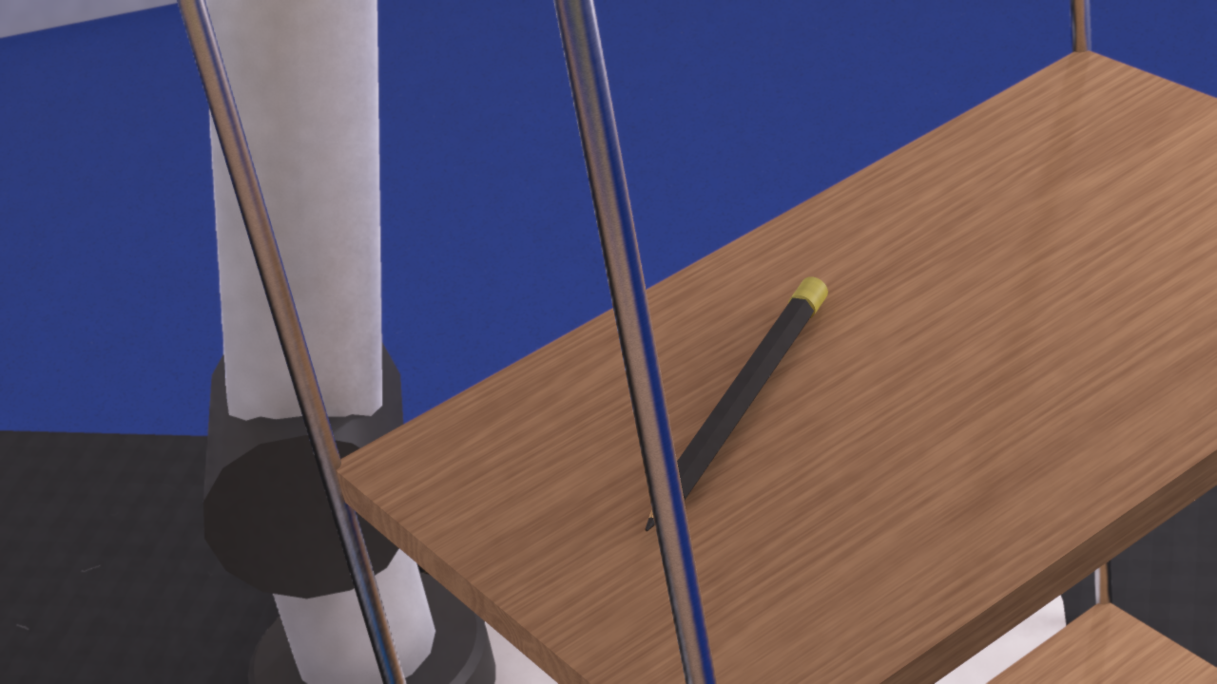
* **dist the point at <1133, 648> to the pencil seen at <748, 384>:** 0.402 m
* **the point at <14, 621>–the point at <801, 245> distance:** 0.617 m
* **the pencil seen at <748, 384> depth estimate:** 0.731 m
* **range to the point at <427, 579>:** 1.144 m
* **the point at <801, 245> or the point at <326, 683> in front:** The point at <801, 245>
* **the point at <14, 621> distance from viewpoint:** 1.229 m
* **the point at <326, 683> distance from the point at <427, 579>:** 0.091 m
